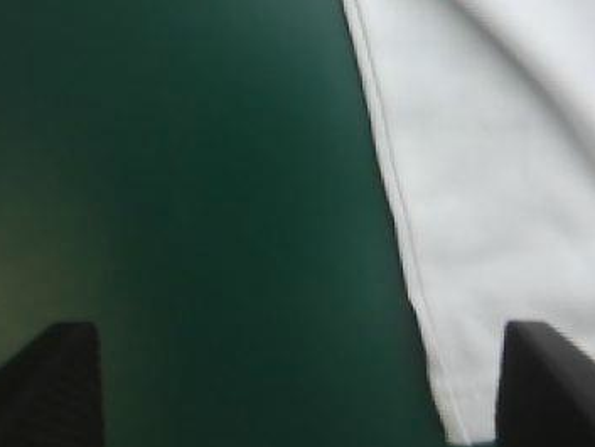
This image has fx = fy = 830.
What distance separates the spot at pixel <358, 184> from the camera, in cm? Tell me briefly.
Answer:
Maybe 24.4 centimetres.
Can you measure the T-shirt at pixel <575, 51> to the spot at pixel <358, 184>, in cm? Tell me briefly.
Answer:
Roughly 7.2 centimetres in a straight line.
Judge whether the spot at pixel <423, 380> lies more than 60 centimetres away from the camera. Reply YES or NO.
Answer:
NO
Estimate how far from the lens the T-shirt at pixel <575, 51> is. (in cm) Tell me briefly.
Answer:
23.3 centimetres from the camera.
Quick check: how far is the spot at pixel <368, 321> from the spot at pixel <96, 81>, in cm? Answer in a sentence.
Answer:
It comes to 10.6 centimetres.
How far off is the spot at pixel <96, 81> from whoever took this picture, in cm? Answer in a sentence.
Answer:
I'd estimate 23.7 centimetres.
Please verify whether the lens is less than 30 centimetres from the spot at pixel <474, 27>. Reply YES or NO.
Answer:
YES
